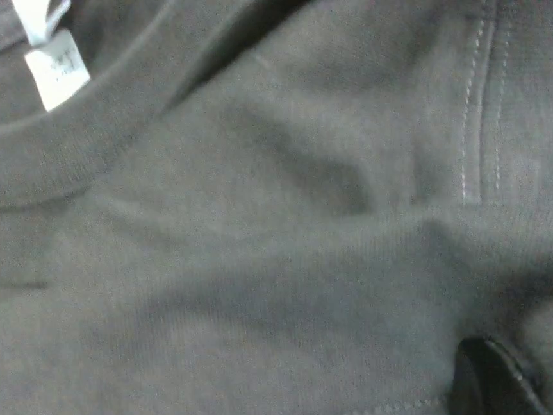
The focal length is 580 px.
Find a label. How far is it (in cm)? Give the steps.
Pixel: (55, 63)
Edges: (46, 44), (70, 97)
Size in pixels = √((70 - 46)² + (97 - 44)²) = 58 px
Physical size ≈ 1.9 cm
Depth = focal length × physical size / size in pixels = 580 × 1.9 / 58 = 19.0 cm
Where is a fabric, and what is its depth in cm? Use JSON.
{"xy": [343, 181], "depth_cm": 15.1}
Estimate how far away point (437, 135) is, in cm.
14.8
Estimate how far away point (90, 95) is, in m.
0.18
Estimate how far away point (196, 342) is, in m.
0.14
